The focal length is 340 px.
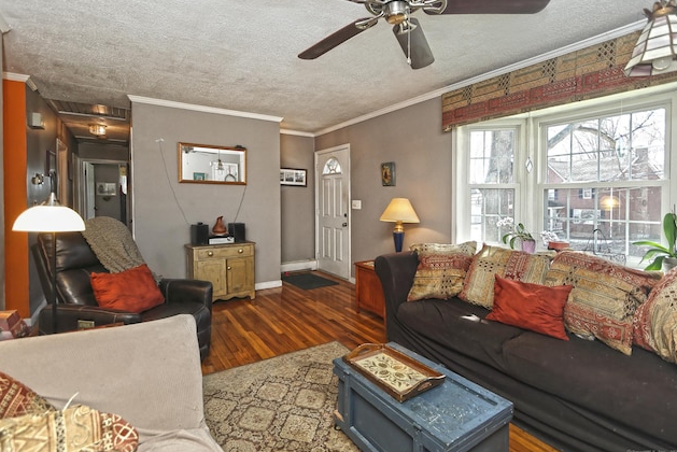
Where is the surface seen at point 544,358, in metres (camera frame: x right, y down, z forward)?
(1.05, 0.68, 1.72)

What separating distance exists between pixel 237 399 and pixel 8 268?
9.19 ft

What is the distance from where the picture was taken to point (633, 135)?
8.28ft

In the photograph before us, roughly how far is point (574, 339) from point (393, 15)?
1.91 metres

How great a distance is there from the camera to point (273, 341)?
2931 mm

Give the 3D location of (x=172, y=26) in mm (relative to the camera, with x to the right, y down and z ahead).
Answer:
(-1121, -1351, 2275)

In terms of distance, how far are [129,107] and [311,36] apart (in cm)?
293

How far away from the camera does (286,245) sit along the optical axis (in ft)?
18.6

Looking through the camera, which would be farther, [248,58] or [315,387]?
[248,58]

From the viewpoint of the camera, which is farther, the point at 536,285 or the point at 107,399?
the point at 536,285

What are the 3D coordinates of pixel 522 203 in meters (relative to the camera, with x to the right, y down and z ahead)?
(1.74, -0.21, 3.18)

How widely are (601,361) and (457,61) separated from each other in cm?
239

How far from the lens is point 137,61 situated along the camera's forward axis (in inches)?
112

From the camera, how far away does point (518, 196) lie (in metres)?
3.21

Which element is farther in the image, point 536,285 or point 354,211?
point 354,211

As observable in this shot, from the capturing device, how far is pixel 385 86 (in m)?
3.45

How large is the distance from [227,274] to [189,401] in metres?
2.92

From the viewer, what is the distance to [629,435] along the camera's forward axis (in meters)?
1.44

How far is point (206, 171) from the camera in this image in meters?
4.29

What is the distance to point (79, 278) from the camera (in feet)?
7.92

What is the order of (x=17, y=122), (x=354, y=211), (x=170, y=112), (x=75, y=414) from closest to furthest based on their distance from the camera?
(x=75, y=414) → (x=17, y=122) → (x=170, y=112) → (x=354, y=211)

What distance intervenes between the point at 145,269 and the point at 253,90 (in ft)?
6.88

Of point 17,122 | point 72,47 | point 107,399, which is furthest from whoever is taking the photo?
point 17,122
